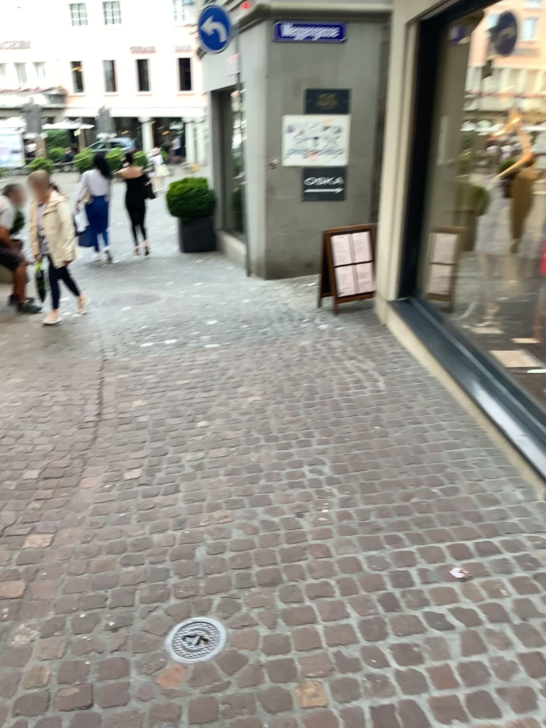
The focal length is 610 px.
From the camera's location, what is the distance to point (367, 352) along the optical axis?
16.0ft

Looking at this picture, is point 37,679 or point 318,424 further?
point 318,424

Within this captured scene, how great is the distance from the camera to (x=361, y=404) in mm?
3879

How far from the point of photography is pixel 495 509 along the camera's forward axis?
8.79 ft

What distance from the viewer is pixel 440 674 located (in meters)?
1.84

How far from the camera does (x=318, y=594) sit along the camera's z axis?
219 centimetres

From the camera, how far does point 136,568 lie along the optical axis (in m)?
2.37

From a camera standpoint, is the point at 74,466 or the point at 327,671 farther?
the point at 74,466

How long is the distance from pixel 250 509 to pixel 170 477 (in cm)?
52

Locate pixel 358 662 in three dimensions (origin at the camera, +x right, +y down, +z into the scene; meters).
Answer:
(0.27, 0.96, 1.89)

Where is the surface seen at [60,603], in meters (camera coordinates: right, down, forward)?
(-0.77, 0.89, 2.19)

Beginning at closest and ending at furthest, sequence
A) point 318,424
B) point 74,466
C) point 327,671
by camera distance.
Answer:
point 327,671 < point 74,466 < point 318,424

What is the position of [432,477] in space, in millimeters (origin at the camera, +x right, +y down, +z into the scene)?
(780, 592, 2947)

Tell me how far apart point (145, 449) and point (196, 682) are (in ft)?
5.52

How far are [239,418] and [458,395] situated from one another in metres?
1.40

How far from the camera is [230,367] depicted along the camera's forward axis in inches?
184

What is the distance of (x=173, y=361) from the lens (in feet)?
15.9

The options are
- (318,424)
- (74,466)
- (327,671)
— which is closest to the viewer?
(327,671)

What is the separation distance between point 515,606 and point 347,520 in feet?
2.48

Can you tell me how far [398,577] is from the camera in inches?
89.0

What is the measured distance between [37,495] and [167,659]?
131 cm

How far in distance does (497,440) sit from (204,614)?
6.23 ft
